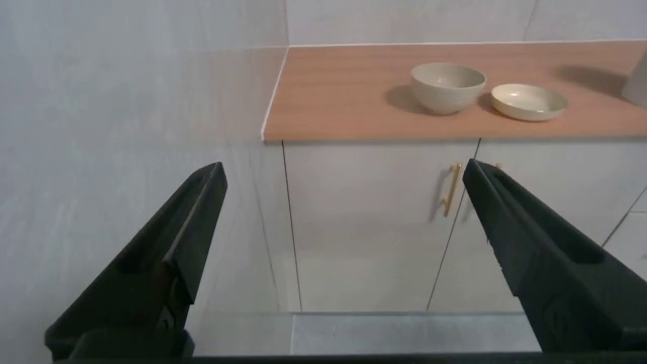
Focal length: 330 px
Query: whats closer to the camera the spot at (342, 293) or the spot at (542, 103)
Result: spot at (542, 103)
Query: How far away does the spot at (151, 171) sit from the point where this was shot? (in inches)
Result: 9.6
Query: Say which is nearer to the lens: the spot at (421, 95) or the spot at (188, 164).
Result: spot at (188, 164)
